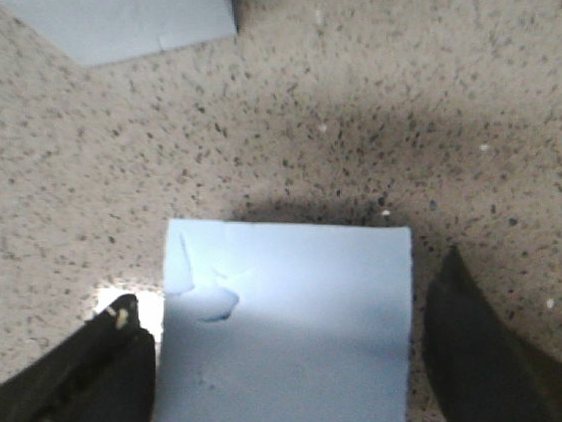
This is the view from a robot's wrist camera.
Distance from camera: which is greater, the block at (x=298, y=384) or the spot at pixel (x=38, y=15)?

The spot at pixel (x=38, y=15)

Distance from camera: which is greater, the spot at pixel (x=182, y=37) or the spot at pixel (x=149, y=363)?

The spot at pixel (x=182, y=37)

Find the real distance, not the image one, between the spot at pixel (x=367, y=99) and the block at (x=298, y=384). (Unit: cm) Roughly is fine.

11 centimetres

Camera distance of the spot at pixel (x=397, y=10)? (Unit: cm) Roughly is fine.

18 centimetres

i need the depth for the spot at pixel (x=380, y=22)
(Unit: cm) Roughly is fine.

18 centimetres

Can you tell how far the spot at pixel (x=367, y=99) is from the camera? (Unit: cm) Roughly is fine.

18 centimetres

